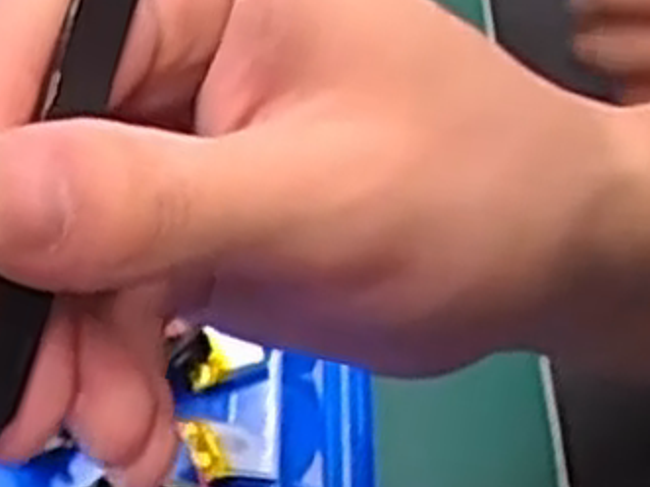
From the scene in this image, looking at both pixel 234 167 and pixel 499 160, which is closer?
pixel 234 167

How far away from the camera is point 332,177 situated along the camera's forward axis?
19.7cm

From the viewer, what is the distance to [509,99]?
0.732ft

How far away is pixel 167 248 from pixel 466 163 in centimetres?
4.9

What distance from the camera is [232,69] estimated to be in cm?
20.6

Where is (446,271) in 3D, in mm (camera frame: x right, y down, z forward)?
(18, 4, 207)

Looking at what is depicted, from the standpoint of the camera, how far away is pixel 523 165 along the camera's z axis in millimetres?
217

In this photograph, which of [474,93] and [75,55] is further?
[474,93]

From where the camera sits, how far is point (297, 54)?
20.6 centimetres

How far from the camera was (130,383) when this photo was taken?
203 mm

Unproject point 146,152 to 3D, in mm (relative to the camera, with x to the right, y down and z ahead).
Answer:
(-24, -12, 187)

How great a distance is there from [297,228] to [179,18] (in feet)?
0.12

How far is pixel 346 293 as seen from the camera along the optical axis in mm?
202

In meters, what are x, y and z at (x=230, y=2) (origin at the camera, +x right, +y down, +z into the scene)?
(-0.014, -0.035, 0.203)

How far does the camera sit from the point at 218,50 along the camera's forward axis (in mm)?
207

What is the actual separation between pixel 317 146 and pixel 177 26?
27 millimetres

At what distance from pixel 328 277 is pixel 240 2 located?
4.2cm

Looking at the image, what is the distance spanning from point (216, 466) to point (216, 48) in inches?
5.88

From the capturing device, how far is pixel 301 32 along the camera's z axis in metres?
0.21
